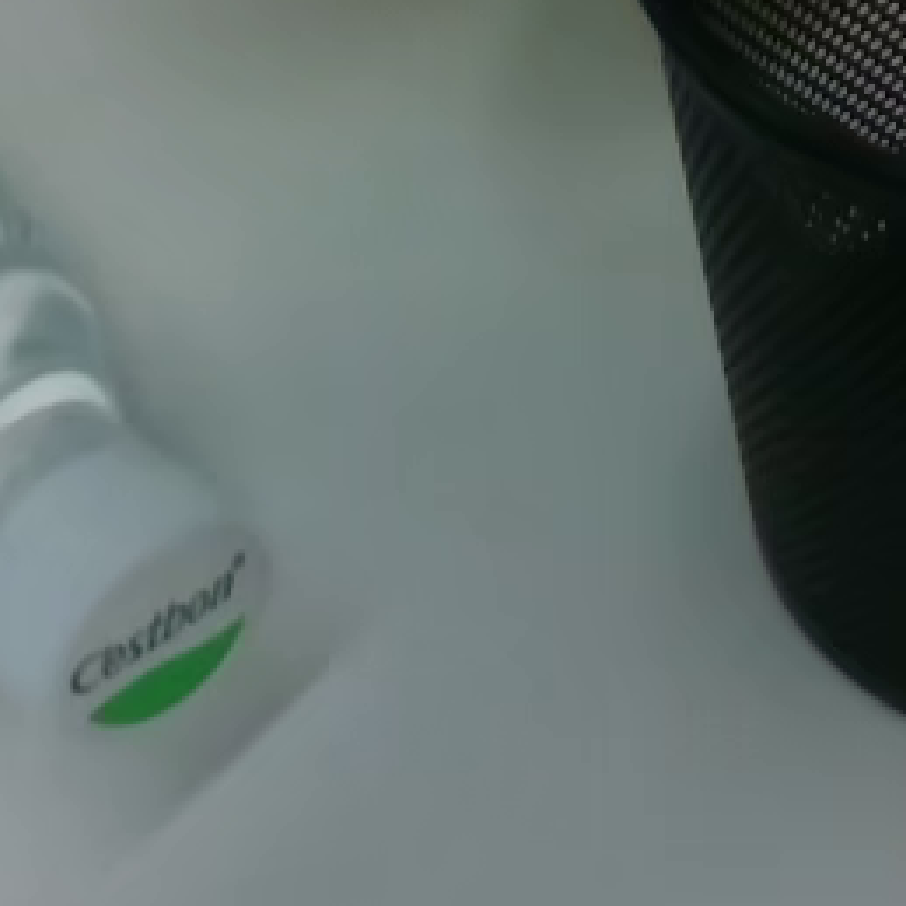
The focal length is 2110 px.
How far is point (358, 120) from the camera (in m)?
0.323
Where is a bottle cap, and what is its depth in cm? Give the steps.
Position in the image: (113, 589)
Edges: (10, 691), (210, 490)
Apparent span = sqrt((210 - 10)^2 + (691 - 490)^2) = 284 px
Physical span: about 3.1 cm
Depth = focal length * physical span / apparent span = 2110 * 3.1 / 284 = 23.0 cm
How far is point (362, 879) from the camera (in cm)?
25.5
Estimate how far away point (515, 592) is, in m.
0.273
